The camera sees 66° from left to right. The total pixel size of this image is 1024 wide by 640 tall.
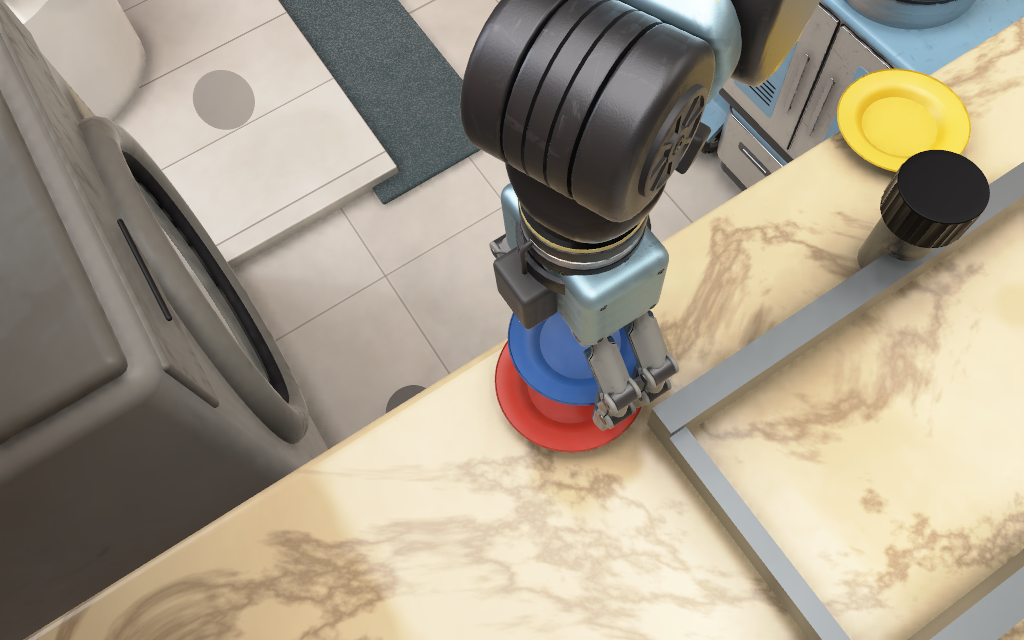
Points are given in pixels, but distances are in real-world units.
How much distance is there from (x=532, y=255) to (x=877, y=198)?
16.08 inches

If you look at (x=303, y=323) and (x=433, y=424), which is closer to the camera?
(x=433, y=424)

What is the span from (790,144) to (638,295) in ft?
3.64

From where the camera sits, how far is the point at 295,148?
1772mm

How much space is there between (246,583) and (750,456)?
0.38 metres

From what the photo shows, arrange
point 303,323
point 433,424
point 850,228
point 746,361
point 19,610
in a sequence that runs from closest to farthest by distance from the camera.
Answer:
1. point 746,361
2. point 433,424
3. point 850,228
4. point 19,610
5. point 303,323

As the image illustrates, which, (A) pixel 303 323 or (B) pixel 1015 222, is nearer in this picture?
(B) pixel 1015 222

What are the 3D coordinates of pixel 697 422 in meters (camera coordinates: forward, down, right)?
(0.584, 0.075, 0.136)

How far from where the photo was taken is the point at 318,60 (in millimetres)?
1870

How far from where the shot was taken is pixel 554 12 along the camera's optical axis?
29.1 cm

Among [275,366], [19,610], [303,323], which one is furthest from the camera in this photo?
[303,323]

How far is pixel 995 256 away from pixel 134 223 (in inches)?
33.88

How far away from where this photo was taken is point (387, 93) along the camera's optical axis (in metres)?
1.85

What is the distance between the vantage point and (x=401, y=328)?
63.67 inches

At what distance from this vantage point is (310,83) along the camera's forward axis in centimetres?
184.4

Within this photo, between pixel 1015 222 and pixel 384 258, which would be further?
pixel 384 258

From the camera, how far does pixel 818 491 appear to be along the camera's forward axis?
57.6 cm

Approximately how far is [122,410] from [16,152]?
28.1 centimetres

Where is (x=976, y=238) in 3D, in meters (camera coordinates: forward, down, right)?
(0.649, -0.067, 0.379)

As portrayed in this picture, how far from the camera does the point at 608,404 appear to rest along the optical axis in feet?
1.53

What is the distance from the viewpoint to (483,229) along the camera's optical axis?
169.8 cm

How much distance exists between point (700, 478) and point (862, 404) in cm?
14.8

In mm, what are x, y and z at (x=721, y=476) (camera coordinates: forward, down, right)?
(553, 109, 146)
